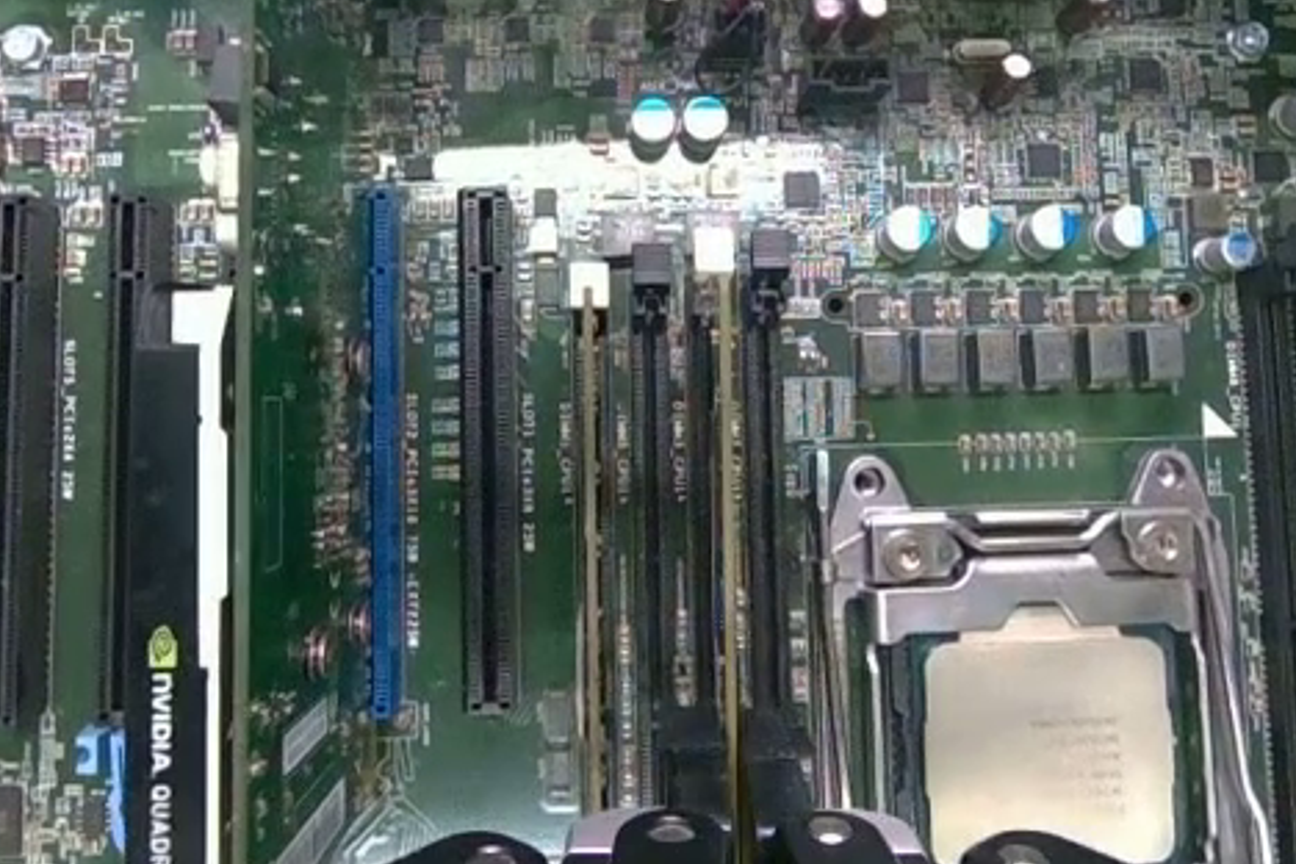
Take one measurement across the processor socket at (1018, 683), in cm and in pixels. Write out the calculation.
Actual size ≈ 7.6 cm
Endpoints: (818, 685), (1241, 682)
Size in pixels = √((1241 - 818)² + (685 - 682)²) = 423 px
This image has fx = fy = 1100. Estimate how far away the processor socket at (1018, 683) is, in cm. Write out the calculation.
Depth = focal length × actual size / size in pixels = 1100 × 7.6 / 423 = 19.8 cm
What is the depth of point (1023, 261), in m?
0.203
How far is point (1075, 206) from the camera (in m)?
0.205
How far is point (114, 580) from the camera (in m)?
0.184
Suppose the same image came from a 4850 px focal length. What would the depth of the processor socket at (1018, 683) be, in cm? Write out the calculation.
Depth = focal length × actual size / size in pixels = 4850 × 7.6 / 423 = 87.1 cm
